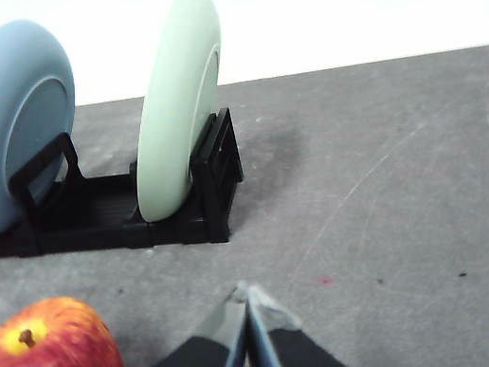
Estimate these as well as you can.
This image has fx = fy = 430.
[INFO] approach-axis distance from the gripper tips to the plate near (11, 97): 22.5 centimeters
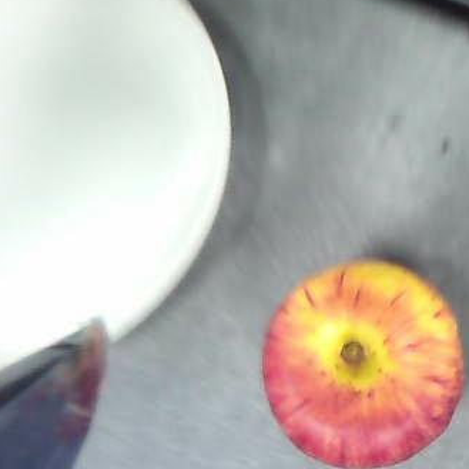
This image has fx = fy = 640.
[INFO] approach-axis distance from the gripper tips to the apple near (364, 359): 6.0 centimeters
